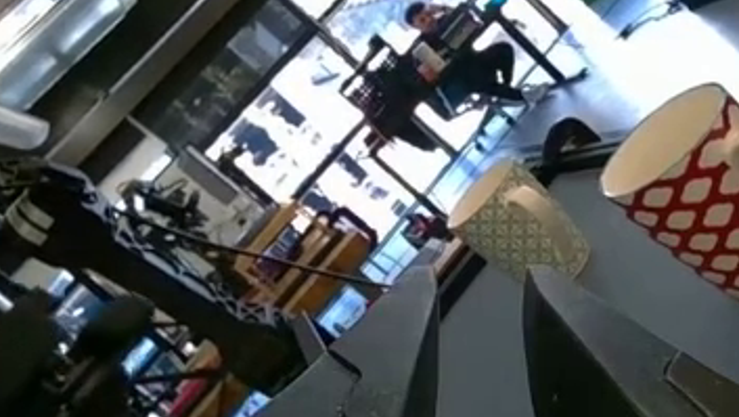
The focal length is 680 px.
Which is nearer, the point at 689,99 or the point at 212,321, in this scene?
the point at 689,99

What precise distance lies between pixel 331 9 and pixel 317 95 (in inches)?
20.39

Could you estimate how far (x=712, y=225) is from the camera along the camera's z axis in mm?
335

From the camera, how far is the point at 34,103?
3950mm

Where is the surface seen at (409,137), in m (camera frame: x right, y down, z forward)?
(0.215, -0.376, 3.587)

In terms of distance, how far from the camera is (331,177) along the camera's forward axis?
12.389 feet

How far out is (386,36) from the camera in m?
4.01

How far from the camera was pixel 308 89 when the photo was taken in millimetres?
4013

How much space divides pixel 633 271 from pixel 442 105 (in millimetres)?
3077

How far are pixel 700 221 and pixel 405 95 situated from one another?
3.27 meters

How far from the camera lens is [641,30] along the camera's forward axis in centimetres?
369.8

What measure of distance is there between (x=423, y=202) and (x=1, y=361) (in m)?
3.25

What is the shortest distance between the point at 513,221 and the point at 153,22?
388.5 cm

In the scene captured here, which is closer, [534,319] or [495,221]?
[534,319]

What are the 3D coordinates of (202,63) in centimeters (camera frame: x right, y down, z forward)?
(-96.7, -84.5, 406.1)

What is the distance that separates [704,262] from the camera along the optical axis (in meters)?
0.36

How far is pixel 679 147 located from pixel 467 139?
325.4 centimetres

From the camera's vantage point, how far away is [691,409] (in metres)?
0.06

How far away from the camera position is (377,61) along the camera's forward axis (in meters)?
3.61

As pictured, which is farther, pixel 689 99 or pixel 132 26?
pixel 132 26

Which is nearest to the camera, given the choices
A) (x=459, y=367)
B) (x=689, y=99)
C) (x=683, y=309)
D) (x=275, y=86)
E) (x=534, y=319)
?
(x=534, y=319)

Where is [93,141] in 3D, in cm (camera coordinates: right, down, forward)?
(-158.9, -39.1, 409.3)

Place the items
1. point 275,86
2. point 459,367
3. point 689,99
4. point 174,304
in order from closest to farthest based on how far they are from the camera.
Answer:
point 689,99 → point 174,304 → point 459,367 → point 275,86
